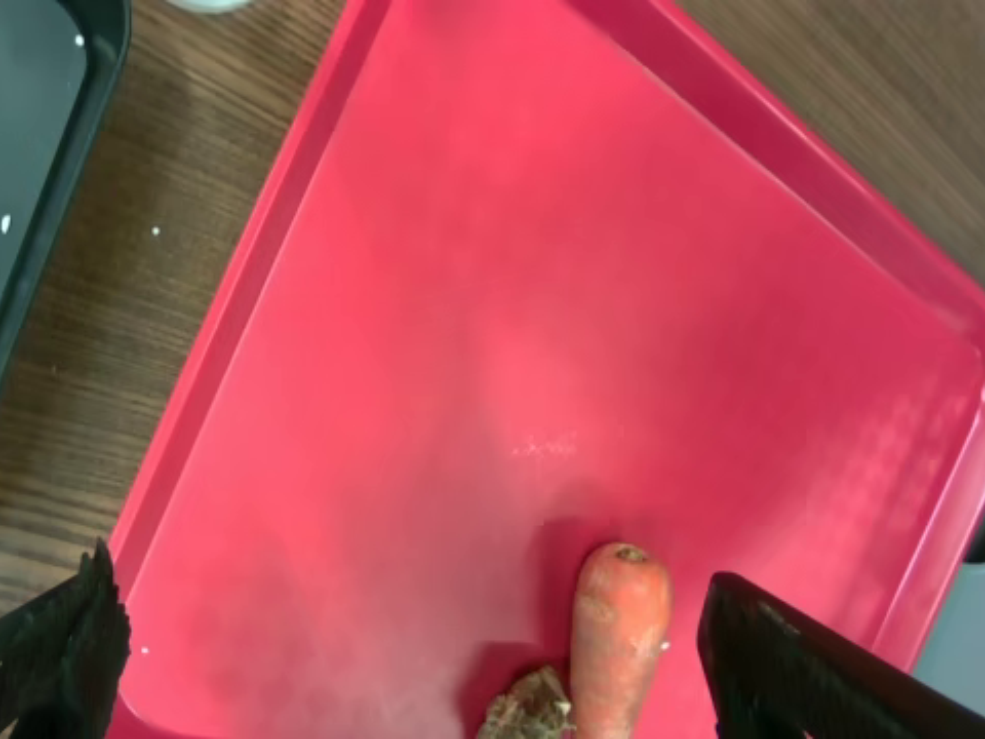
Suppose a hand presses on the camera-view right side of the carrot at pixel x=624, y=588 and shoves it sideways; will the carrot go toward the gripper or away from the gripper?
(1) toward the gripper
(2) away from the gripper
Answer:
(1)
From the camera's view, does the carrot add to the count of things on the gripper's right side?
(1) no
(2) yes
Answer:
(2)
